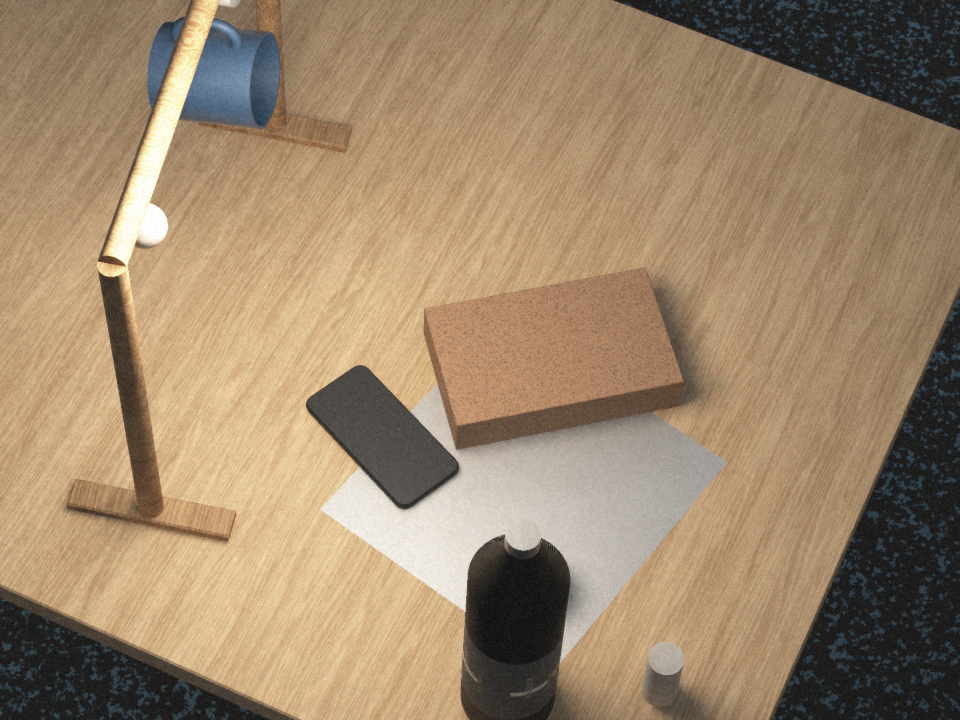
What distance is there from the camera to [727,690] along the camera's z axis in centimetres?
235.4

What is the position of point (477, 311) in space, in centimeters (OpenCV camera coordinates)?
(-0.2, -4.8, 251.4)

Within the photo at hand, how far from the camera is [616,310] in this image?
252.0 centimetres

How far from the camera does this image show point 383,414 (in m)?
2.49

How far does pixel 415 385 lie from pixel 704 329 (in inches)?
11.89

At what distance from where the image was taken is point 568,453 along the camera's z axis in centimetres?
248.5

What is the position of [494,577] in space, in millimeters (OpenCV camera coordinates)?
(12, 182, 2113)

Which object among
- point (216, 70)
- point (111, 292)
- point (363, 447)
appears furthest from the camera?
point (363, 447)

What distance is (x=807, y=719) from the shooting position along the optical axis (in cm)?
308.4

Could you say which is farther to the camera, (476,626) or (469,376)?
(469,376)

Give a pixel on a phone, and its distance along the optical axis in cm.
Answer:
(382, 436), 247.9 cm

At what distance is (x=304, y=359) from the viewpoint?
253.4 cm

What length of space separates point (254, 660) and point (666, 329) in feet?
1.73

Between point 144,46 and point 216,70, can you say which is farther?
point 144,46

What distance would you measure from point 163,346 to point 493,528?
0.39m

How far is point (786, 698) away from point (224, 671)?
0.98 metres

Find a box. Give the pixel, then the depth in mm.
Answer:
(552, 358), 2487 mm

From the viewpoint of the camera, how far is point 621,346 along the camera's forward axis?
2498 millimetres

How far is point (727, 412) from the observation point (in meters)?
2.52
